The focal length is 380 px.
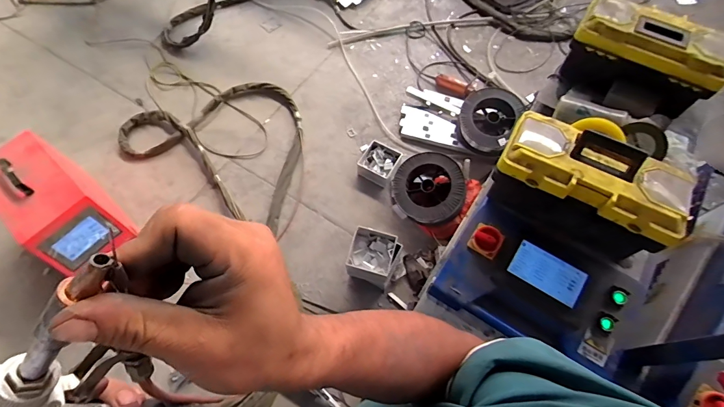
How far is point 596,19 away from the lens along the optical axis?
3.120 ft

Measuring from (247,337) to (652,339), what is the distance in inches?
41.20

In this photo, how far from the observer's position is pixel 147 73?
2081 millimetres

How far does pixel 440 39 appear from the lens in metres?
2.140

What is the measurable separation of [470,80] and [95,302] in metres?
2.076

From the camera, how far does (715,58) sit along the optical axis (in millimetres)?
946

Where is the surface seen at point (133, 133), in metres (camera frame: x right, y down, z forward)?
(-1.132, -0.346, 1.882)

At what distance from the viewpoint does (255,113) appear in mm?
1937

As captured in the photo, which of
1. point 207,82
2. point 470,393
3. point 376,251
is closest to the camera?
point 470,393

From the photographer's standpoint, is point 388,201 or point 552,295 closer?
point 552,295

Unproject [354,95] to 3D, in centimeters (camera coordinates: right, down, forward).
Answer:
(-3.8, -55.7, 195.3)

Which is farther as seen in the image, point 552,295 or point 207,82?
point 207,82

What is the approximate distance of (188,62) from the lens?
2.088 meters

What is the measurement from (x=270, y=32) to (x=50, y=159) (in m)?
1.344

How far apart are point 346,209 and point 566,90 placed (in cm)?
95.9

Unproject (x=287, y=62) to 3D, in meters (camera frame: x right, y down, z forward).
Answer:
(-0.413, -0.785, 2.108)

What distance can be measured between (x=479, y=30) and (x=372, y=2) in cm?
68.2

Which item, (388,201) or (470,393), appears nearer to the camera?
(470,393)

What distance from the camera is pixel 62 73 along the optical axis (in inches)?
82.95

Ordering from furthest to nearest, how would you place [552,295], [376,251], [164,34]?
1. [164,34]
2. [376,251]
3. [552,295]

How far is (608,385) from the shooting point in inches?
11.78

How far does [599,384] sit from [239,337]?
0.918 ft

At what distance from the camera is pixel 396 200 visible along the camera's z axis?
1.627 meters
